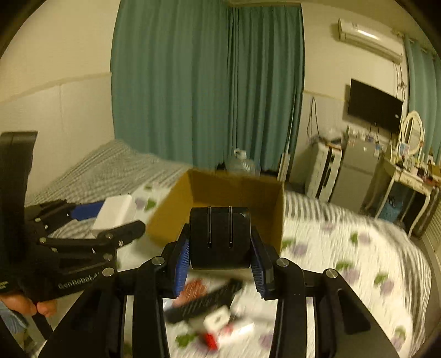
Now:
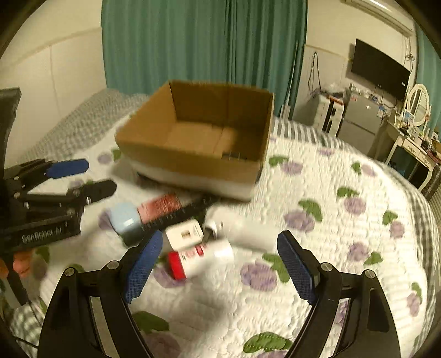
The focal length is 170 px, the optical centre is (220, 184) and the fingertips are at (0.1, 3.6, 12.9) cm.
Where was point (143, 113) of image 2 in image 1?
[167, 204]
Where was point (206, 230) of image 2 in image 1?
[232, 315]
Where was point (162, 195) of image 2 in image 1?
[190, 281]
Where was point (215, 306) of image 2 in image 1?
out of view
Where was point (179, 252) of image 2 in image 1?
[212, 335]
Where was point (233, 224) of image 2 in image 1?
[254, 305]
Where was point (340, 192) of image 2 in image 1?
[338, 265]
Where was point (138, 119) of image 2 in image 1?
[163, 210]
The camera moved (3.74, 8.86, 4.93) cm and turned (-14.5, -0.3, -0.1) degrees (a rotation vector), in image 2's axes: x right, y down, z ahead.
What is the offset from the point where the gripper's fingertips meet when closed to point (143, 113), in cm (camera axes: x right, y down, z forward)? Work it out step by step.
In image 1: (167, 204)
Lens distortion: too large to triangulate
Depth by eye ≈ 25.9 cm
Right of the camera ≈ -13.5 cm
Down from the camera ≈ -12.5 cm
From the fingertips = (right, down, depth) − fingertips = (-13.5, -12.5, 25.9) − (0.1, 3.6, 12.9) = (-13.6, -16.1, 13.0) cm
If I closed now, would that point be between the fingertips? no
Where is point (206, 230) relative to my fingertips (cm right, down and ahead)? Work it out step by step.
In image 1: (232, 315)
Lens distortion: too large to triangulate
Depth by eye ≈ 21.3 cm
Right of the camera = (x − centre x) × depth ÷ focal length = (206 − 220) × 21.3 ÷ 170 = -1.8 cm
Down from the camera = (y − centre y) × depth ÷ focal length = (230 − 184) × 21.3 ÷ 170 = 5.8 cm
From the fingertips = (right, down, depth) − fingertips = (-1.8, 5.8, 21.3) − (0.1, 3.6, 12.9) = (-1.9, 2.2, 8.4) cm
If I closed now, would that point be between the fingertips? no
